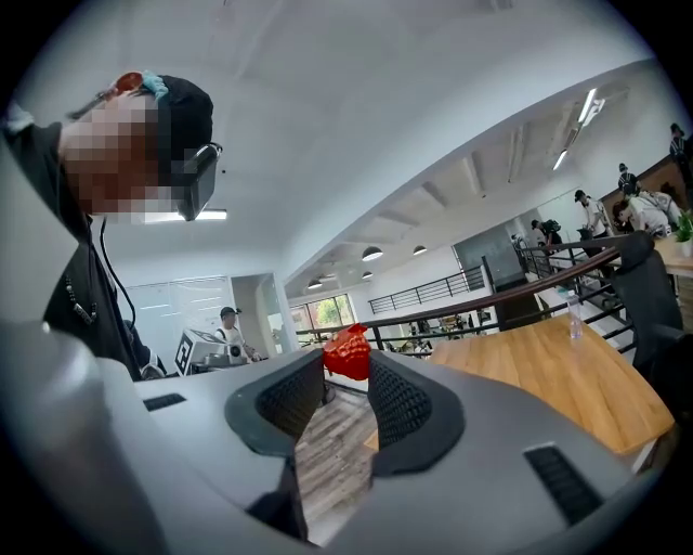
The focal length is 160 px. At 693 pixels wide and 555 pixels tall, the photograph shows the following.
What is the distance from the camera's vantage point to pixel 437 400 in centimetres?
5.0

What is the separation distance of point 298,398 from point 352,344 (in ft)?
0.15

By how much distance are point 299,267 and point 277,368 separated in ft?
6.08

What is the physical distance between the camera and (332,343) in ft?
0.35

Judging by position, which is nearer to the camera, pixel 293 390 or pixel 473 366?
pixel 293 390

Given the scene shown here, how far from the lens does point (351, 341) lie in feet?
0.34

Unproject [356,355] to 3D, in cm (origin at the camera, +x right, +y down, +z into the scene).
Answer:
(0.6, 5.0, 10.0)

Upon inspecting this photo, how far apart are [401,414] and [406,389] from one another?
16mm

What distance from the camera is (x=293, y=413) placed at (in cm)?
7.0

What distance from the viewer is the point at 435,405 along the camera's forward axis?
1.90 inches

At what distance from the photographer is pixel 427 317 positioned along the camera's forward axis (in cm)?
93.5

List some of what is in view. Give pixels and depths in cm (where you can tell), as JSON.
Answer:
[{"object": "red strawberry", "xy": [348, 352], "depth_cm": 10.0}, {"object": "water bottle", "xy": [574, 315]}, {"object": "railing", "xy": [488, 304], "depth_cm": 66.6}]

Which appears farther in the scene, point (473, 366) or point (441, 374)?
point (473, 366)

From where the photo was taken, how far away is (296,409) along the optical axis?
7.2 cm

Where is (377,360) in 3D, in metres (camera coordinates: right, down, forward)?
(0.018, 0.049, 0.089)

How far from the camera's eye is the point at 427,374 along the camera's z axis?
6.7 centimetres

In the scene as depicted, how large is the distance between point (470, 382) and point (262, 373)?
96 mm
